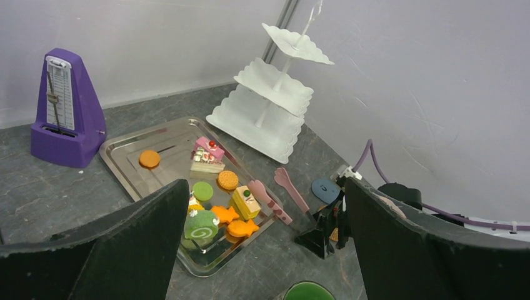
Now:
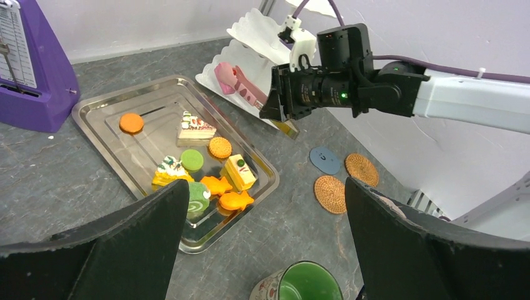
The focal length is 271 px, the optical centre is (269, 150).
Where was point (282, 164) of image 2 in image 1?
[285, 194]
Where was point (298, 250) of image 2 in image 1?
[302, 276]
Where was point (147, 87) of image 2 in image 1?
[164, 127]
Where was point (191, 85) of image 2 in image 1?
[202, 125]
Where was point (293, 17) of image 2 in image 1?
[291, 64]
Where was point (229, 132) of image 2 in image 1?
[236, 166]
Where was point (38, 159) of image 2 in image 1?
[70, 190]
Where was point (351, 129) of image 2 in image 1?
[350, 161]
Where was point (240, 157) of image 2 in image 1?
[246, 188]
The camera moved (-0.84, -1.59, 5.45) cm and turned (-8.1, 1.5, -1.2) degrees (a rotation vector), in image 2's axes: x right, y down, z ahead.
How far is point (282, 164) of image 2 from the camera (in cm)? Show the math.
Match in image 1: (285, 194)
Lens distortion: small
With the camera's turn undone = (285, 194) rotated by (8.1, -1.5, 1.2) degrees = (277, 156)
Disparity in y = 156 - 164 = -8 px, too small to triangulate
Depth ≈ 62.0 cm
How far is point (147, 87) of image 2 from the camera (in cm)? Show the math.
Match in image 1: (164, 127)
Lens distortion: small
With the camera's turn undone = (164, 127) rotated by (8.1, -1.5, 1.2) degrees = (154, 85)
Disparity in x = 154 - 147 = 7 px, too small to triangulate
Depth ≈ 57.2 cm
